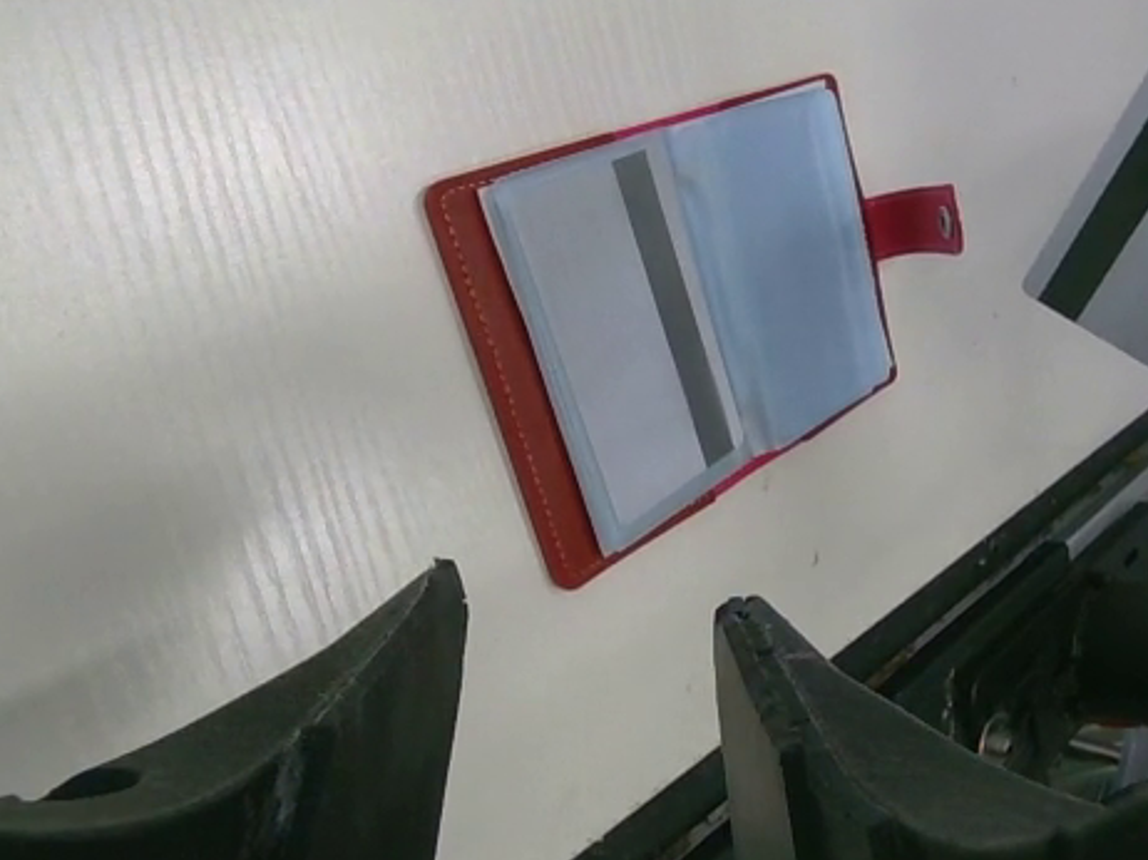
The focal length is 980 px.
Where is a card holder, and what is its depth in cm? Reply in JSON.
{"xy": [667, 297], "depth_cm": 25.8}
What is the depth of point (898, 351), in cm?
34.4
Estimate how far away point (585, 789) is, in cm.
25.9
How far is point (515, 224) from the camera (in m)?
0.226
